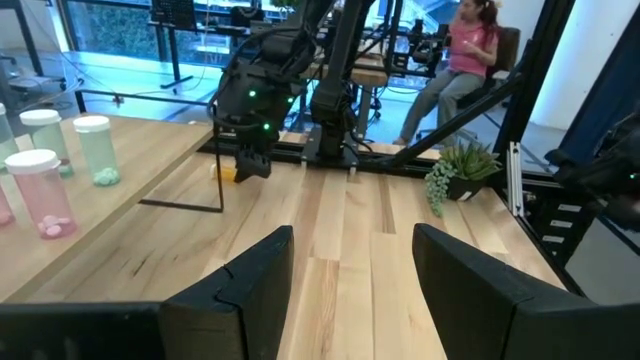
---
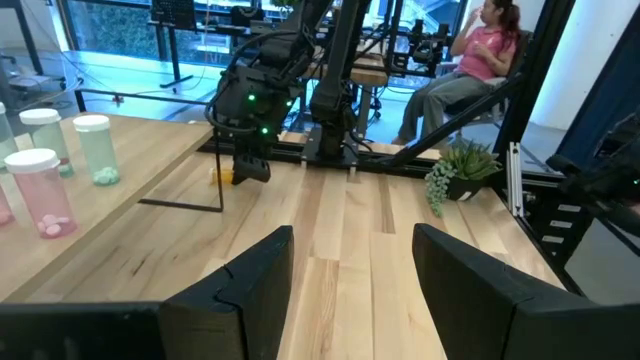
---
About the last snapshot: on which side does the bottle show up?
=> left
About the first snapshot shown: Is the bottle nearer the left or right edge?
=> left
